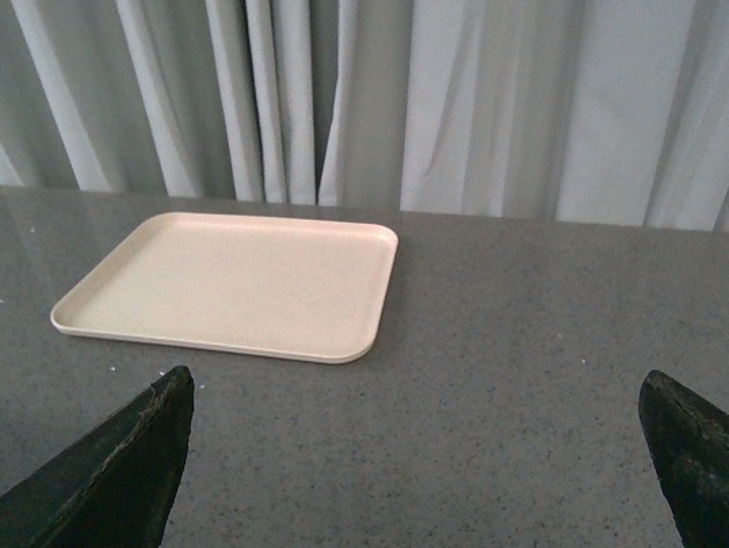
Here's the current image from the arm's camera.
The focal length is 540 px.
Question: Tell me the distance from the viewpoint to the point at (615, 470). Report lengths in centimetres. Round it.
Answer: 36 centimetres

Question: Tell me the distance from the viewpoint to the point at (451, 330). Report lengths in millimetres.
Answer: 488 millimetres

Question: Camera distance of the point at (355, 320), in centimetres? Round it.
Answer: 50 centimetres

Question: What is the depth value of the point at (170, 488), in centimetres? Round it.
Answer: 9 centimetres

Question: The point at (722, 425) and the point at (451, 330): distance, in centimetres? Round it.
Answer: 41 centimetres

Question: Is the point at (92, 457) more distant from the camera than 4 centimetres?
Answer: yep

